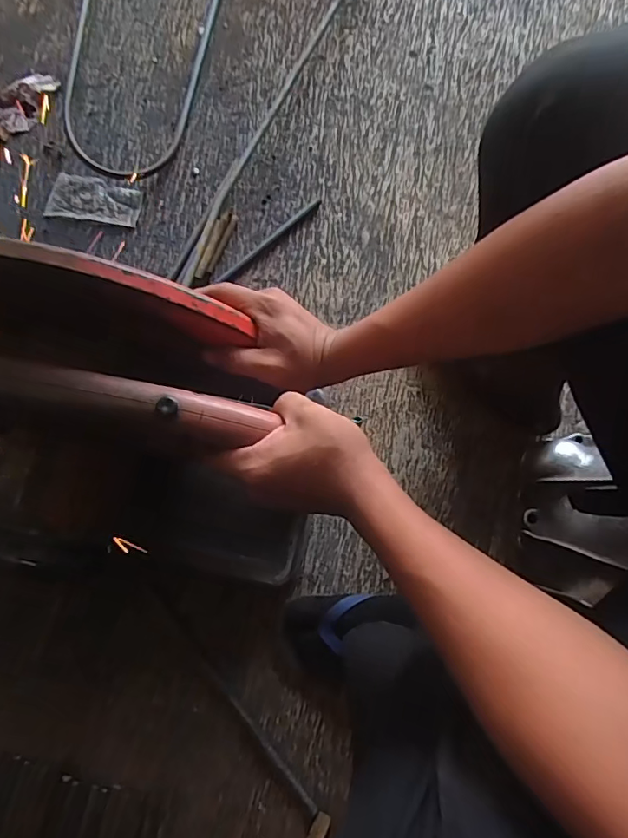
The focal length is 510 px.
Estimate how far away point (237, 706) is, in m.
0.630
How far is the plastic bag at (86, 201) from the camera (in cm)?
79.4
